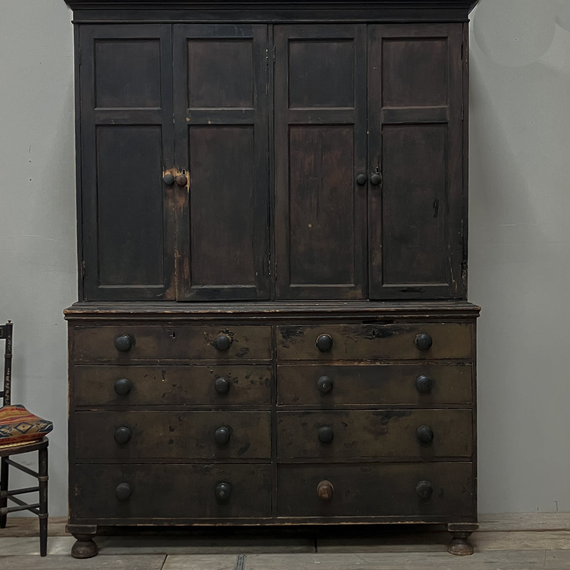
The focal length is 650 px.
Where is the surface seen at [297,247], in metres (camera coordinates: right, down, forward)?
(0.05, -0.15, 2.57)

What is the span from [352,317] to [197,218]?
0.73 meters

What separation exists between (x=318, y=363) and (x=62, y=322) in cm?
128

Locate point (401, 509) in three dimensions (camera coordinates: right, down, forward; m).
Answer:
(0.46, 0.88, 2.56)

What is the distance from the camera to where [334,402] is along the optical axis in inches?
100

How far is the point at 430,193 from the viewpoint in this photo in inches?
101

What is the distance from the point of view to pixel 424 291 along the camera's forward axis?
2.57 meters

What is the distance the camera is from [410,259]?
101 inches

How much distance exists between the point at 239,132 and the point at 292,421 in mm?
1149

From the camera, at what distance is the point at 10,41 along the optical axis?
2.95m

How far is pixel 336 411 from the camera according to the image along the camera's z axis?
8.38 ft

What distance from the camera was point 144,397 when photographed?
2545 millimetres

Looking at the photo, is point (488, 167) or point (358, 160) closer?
point (358, 160)

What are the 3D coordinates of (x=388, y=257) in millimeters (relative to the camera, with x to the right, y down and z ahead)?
(410, -109, 2575)

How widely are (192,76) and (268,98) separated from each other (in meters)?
0.31

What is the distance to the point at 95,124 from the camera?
253 cm

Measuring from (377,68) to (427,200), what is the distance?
0.55 m

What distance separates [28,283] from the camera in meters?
3.03

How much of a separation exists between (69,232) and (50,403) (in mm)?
803

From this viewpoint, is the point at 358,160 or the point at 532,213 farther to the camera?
the point at 532,213

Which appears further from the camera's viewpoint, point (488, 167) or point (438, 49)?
point (488, 167)
